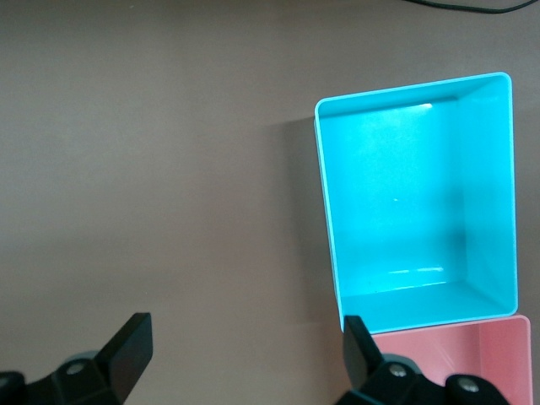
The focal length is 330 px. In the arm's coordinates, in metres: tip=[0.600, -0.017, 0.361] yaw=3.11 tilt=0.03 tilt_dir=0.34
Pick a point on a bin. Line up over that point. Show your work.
Bin: pixel (413, 202)
Going straight down, the gripper lands at: (270, 211)
Gap right in the picture ~ 0.233 m
Gap up in the picture ~ 0.010 m
Picture right, in the arm's axes = (cos(yaw), sin(yaw)) = (cos(3.11), sin(3.11)) = (-1.000, 0.032)
Picture up, in the arm's axes = (-sin(yaw), cos(yaw)) = (-0.032, -1.000)
Move = gap right * picture right + gap up * picture up = 0.233 * (-1.000, 0.032) + 0.010 * (-0.032, -1.000) = (-0.233, -0.003) m
New position = tip + move = (0.600, -0.017) + (-0.233, -0.003) = (0.367, -0.020) m
Length of the move = sqrt((-0.233)**2 + (-0.003)**2) = 0.233 m
Lined up already (within 0.02 m)? 0.233 >= 0.02, so no
